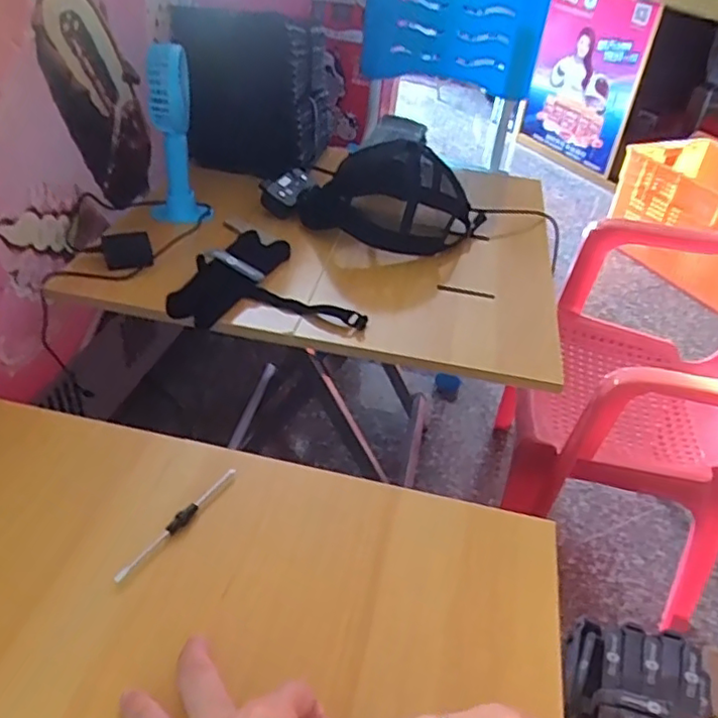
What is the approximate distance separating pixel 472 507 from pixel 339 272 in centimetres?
51.2

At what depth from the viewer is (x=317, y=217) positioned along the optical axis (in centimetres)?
91.5

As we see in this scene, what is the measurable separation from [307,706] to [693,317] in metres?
2.156

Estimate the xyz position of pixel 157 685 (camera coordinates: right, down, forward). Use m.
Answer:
(-0.113, 0.184, 0.358)

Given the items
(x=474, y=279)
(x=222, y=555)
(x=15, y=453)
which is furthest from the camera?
(x=474, y=279)

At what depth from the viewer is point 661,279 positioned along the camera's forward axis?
233.5 centimetres

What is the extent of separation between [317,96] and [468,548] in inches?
33.70

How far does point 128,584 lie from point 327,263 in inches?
23.34

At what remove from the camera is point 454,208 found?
0.967 meters

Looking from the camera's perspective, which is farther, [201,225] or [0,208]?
[201,225]

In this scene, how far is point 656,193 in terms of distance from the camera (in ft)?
7.472

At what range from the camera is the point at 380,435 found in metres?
1.370

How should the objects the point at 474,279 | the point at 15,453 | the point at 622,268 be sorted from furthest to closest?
the point at 622,268, the point at 474,279, the point at 15,453

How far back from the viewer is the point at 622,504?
1.274 meters

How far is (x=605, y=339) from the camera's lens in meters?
1.166

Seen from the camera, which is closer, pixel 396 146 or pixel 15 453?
pixel 15 453

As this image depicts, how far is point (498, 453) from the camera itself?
1.436 meters

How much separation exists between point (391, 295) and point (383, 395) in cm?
55.0

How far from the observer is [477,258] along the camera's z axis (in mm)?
936

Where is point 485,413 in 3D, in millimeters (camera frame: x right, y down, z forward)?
(292, 127, 1466)

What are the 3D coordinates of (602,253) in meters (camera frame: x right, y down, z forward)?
(0.439, -0.190, 1.144)

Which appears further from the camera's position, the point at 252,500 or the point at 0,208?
the point at 0,208

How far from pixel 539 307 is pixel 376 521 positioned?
0.451m
